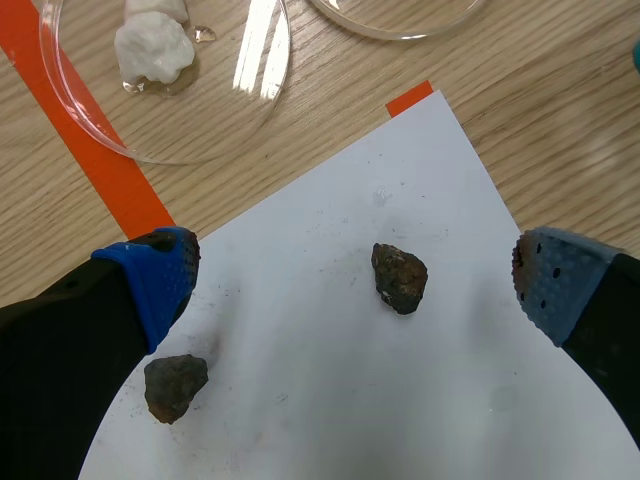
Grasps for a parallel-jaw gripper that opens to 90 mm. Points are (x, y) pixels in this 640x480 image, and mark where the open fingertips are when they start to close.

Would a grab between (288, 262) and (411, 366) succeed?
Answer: No

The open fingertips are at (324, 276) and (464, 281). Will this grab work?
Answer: Yes

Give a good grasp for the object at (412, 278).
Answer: [[342, 272], [445, 283]]

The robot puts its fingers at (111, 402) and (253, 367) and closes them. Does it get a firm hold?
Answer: Yes

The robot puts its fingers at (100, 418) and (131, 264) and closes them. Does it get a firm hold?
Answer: No

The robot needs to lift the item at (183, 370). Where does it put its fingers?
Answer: [[153, 424], [197, 339]]

